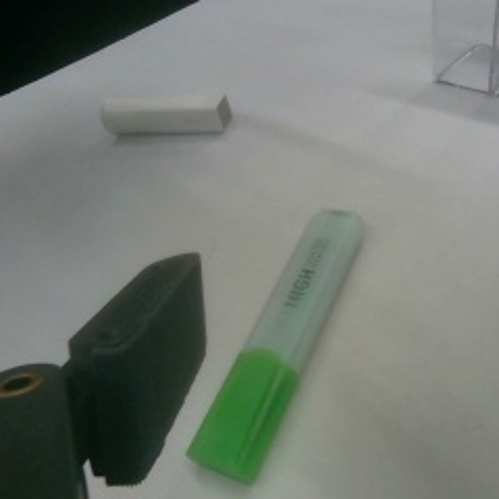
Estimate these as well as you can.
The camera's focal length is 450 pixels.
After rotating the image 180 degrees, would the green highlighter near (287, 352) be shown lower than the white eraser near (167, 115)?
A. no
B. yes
A
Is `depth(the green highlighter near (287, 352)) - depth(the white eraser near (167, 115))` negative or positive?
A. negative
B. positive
A
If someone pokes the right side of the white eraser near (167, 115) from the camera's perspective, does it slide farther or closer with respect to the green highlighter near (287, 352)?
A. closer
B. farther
B
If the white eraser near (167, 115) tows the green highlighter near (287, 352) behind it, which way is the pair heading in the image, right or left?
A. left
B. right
A
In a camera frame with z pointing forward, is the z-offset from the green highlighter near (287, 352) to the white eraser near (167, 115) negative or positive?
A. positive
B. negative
A
